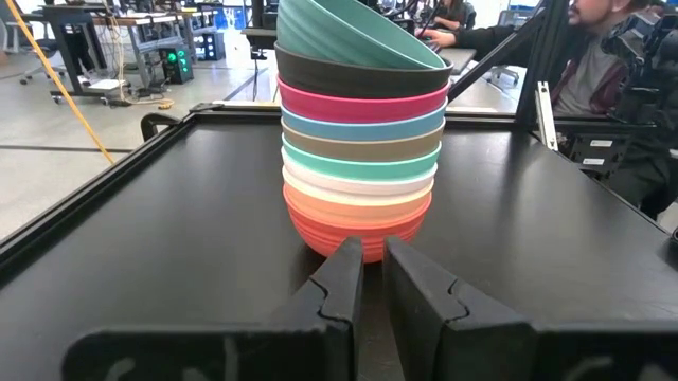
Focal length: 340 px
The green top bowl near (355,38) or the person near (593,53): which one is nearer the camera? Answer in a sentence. The closer one is the green top bowl.
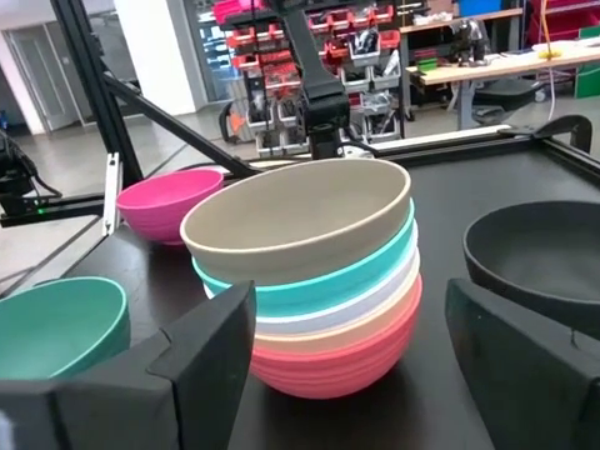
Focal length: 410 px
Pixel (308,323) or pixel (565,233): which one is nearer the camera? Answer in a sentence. The closer one is pixel (308,323).
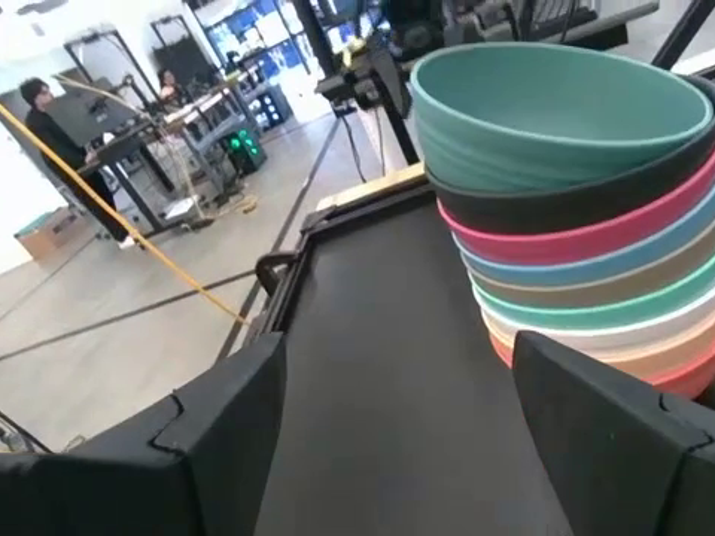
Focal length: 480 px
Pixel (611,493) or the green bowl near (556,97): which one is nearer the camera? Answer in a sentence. The closer one is pixel (611,493).
